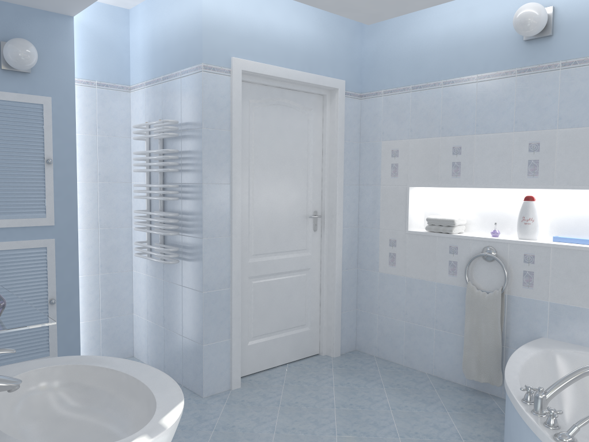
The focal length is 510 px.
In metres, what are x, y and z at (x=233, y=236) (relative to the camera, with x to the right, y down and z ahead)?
(-0.39, 0.10, 3.24)

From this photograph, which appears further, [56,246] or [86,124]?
[86,124]

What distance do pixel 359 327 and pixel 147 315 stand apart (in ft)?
5.41

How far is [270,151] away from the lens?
11.7ft

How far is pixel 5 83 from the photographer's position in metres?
3.06

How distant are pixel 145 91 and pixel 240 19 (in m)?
0.89

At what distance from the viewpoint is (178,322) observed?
3.38m

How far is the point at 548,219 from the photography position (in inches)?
124

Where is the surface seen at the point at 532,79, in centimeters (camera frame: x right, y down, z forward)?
(141, -84, 301)

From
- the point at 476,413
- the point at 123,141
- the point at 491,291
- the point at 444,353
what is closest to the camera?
the point at 476,413

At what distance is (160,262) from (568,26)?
277 cm

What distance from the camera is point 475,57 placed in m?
3.27

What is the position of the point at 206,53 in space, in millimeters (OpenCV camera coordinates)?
(-527, -1001, 3047)

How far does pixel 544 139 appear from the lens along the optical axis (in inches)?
117

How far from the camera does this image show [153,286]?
3.63m

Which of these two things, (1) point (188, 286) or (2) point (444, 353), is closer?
(1) point (188, 286)

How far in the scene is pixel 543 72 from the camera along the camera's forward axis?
2964mm

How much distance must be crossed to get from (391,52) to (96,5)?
7.00 feet

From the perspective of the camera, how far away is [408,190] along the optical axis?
12.1 ft

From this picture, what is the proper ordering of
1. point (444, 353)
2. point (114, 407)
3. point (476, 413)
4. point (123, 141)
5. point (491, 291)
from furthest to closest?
point (123, 141)
point (444, 353)
point (491, 291)
point (476, 413)
point (114, 407)

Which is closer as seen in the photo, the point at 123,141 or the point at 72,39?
the point at 72,39

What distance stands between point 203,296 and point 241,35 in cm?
165

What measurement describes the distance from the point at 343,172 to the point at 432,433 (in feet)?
6.33
